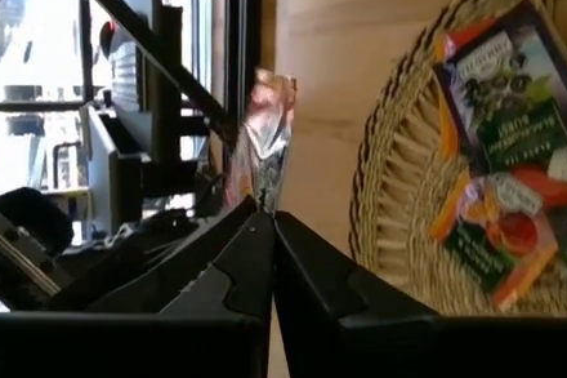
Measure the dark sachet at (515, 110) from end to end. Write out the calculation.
True span ≈ 7.7 cm
Edge pixels: (478, 35), (541, 160)
Apparent span = √((541 − 478)² + (160 − 35)²) = 140 px
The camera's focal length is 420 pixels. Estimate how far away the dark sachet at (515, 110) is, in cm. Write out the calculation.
Distance = focal length × true span / apparent span = 420 × 7.7 / 140 = 23.1 cm
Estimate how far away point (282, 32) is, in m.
0.47
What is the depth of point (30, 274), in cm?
17.8
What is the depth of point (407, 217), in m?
0.29
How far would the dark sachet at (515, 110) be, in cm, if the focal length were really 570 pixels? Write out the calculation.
Distance = focal length × true span / apparent span = 570 × 7.7 / 140 = 31.4 cm
